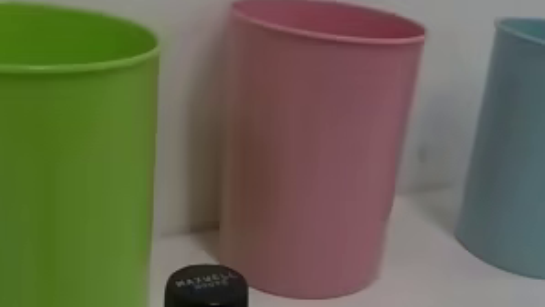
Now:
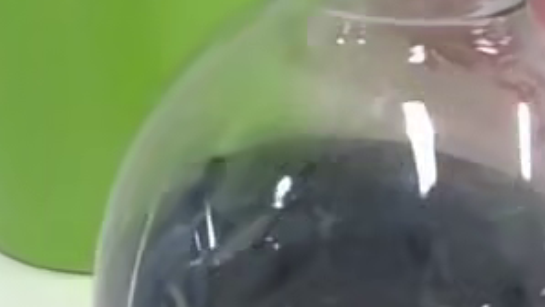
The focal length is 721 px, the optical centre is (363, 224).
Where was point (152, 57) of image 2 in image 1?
[73, 294]
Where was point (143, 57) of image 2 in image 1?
[68, 294]
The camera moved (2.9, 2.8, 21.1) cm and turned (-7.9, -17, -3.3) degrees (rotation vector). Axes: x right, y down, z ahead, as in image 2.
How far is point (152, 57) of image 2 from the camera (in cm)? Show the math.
In image 1: (73, 294)
Lens distortion: small
With the camera's turn undone = (73, 294) rotated by (7.9, 17, 3.3) degrees = (301, 183)
Disparity in x = 301 - 152 = 149 px
Pixels from centre = 301 - 363 = -62 px
Depth = (focal length * move right - pixels from centre * move ahead) / disparity = (721 * 2.9 - (-62) * 21.1) / 149 = (2090.9 - (-1308.2)) / 149 = 3399.1 / 149 = 22.8 cm
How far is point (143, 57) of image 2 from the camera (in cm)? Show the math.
In image 1: (68, 294)
Lens distortion: small
With the camera's turn undone = (68, 294) rotated by (7.9, 17, 3.3) degrees = (297, 182)
Disparity in x = 297 - 143 = 154 px
Pixels from centre = 297 - 363 = -66 px
Depth = (focal length * move right - pixels from centre * move ahead) / disparity = (721 * 2.9 - (-66) * 21.1) / 154 = (2090.9 - (-1392.6)) / 154 = 3483.5 / 154 = 22.6 cm
